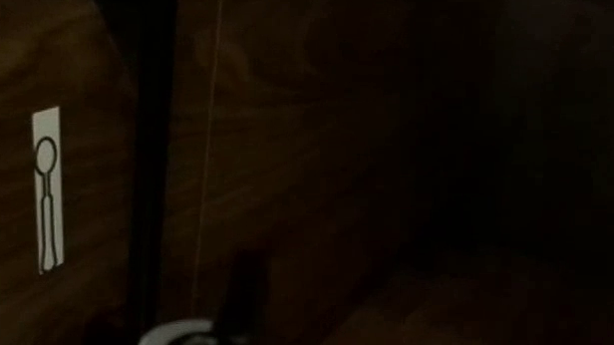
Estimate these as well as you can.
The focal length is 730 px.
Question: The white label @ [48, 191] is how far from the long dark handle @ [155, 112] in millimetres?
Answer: 55 mm

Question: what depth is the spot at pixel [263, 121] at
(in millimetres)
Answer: 435 mm

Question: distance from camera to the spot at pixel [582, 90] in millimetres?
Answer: 914 mm

